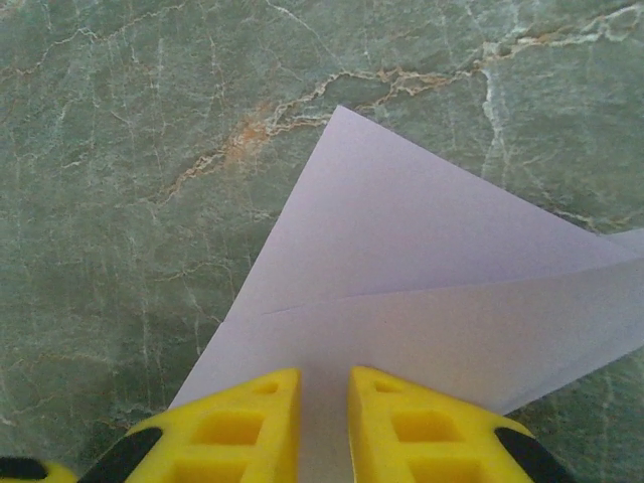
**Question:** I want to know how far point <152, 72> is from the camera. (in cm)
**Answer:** It's about 12.2 cm away.

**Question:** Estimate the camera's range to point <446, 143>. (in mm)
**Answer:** About 86 mm from the camera.

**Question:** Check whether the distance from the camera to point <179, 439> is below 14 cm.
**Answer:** Yes.

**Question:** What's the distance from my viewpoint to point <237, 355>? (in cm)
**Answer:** It's 10.7 cm away.

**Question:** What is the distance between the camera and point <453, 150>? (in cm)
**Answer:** 8.5 cm or so.

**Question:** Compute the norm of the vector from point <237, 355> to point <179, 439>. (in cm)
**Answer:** About 4.6 cm, straight-line.

